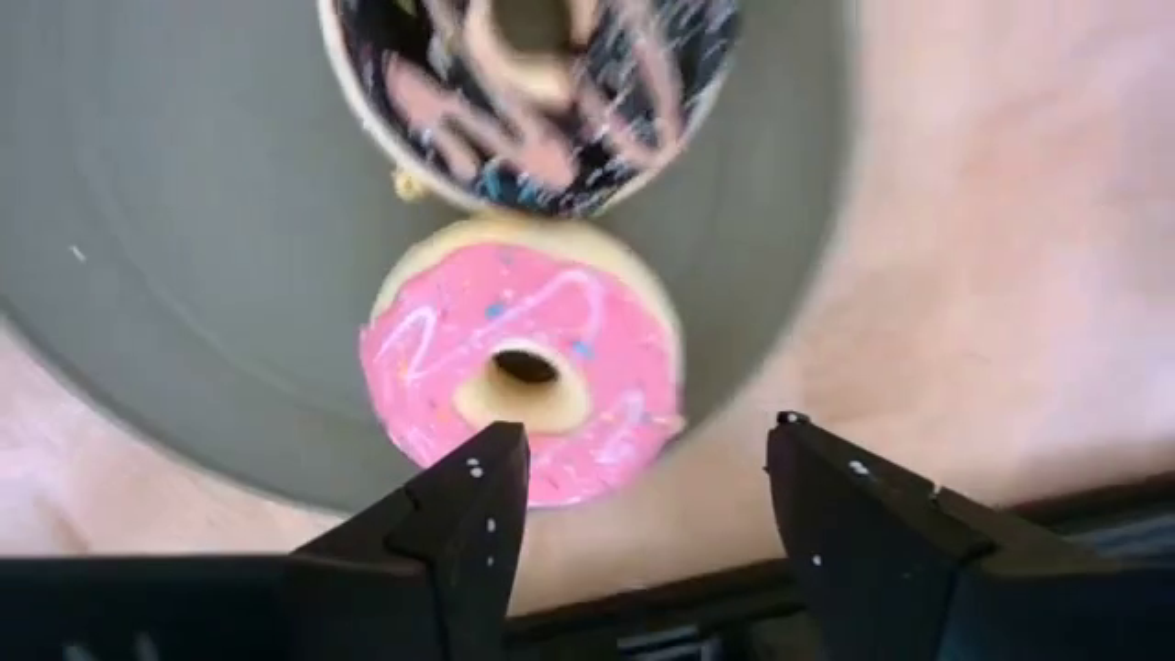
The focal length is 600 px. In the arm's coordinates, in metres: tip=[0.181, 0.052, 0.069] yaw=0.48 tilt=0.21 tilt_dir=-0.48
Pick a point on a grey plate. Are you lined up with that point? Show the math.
Grey plate: at (166, 276)
Spot straight below the gripper: (621, 351)
Gap right in the picture ≈ -0.114 m
Gap up in the picture ≈ 0.005 m
Picture right, in the arm's axes = (cos(yaw), sin(yaw)) = (cos(0.48), sin(0.48)) = (0.887, 0.462)
Picture up, in the arm's axes = (-sin(yaw), cos(yaw)) = (-0.462, 0.887)
Move = gap right · picture right + gap up · picture up = -0.114 · (0.887, 0.462) + 0.005 · (-0.462, 0.887) = (-0.103, -0.048) m
New position = tip + move = (0.181, 0.052) + (-0.103, -0.048) = (0.078, 0.004) m
Distance to move = √((-0.103)² + (-0.048)²) = 0.114 m
Lined up (within 0.02 m)? 0.114 ≥ 0.02, so no
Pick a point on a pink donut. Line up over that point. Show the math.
Pink donut: at (524, 373)
Spot straight below the gripper: (621, 351)
Gap right in the picture ≈ -0.022 m
Gap up in the picture ≈ -0.012 m
Picture right, in the arm's axes = (cos(yaw), sin(yaw)) = (cos(0.48), sin(0.48)) = (0.887, 0.462)
Picture up, in the arm's axes = (-sin(yaw), cos(yaw)) = (-0.462, 0.887)
Move = gap right · picture right + gap up · picture up = -0.022 · (0.887, 0.462) + (-0.012) · (-0.462, 0.887) = (-0.014, -0.021) m
New position = tip + move = (0.181, 0.052) + (-0.014, -0.021) = (0.167, 0.031) m
Distance to move = √((-0.014)² + (-0.021)²) = 0.025 m
Lined up before moving (within 0.02 m)? 0.025 ≥ 0.02, so no
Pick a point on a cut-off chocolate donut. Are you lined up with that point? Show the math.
Cut-off chocolate donut: at (533, 92)
Spot straight below the gripper: (621, 351)
Gap right in the picture ≈ -0.017 m
Gap up in the picture ≈ 0.053 m
Picture right, in the arm's axes = (cos(yaw), sin(yaw)) = (cos(0.48), sin(0.48)) = (0.887, 0.462)
Picture up, in the arm's axes = (-sin(yaw), cos(yaw)) = (-0.462, 0.887)
Move = gap right · picture right + gap up · picture up = -0.017 · (0.887, 0.462) + 0.053 · (-0.462, 0.887) = (-0.040, 0.039) m
New position = tip + move = (0.181, 0.052) + (-0.040, 0.039) = (0.141, 0.091) m
Distance to move = √((-0.040)² + 0.039²) = 0.056 m
Lined up (within 0.02 m)? 0.056 ≥ 0.02, so no
